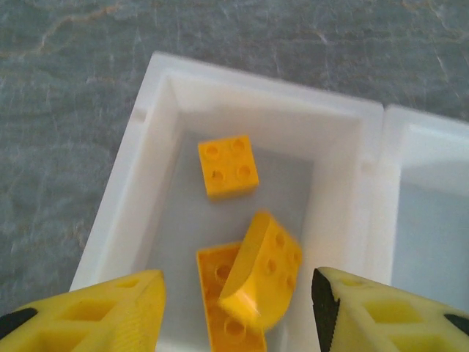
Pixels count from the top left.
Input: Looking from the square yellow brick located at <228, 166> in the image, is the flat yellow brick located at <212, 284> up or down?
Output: Down
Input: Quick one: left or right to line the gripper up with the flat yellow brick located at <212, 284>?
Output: Left
